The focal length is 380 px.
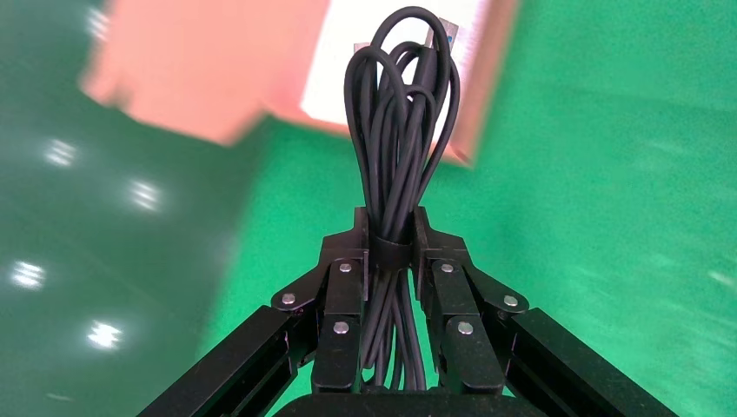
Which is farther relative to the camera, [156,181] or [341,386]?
[156,181]

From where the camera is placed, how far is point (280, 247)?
14.09 inches

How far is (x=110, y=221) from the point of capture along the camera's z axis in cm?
44.8

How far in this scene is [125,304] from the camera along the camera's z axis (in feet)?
1.448

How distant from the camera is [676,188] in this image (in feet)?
0.805

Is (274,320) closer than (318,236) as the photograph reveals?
Yes

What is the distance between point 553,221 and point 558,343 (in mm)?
203

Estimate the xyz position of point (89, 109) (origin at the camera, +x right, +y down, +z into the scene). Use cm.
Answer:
(-34.1, -12.7, 45.7)

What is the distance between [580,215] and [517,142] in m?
0.069

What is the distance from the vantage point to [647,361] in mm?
253

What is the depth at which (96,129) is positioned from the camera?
454 millimetres

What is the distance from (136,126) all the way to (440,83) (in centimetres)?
41.2

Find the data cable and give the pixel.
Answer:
(395,148)

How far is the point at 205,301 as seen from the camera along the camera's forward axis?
394 mm

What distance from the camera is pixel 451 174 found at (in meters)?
0.299

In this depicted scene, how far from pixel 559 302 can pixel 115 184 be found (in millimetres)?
481

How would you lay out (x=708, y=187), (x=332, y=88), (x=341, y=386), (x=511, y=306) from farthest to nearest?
(x=332, y=88), (x=708, y=187), (x=511, y=306), (x=341, y=386)

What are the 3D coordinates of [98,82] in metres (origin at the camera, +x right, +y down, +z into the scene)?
(-0.325, -0.156, 0.449)
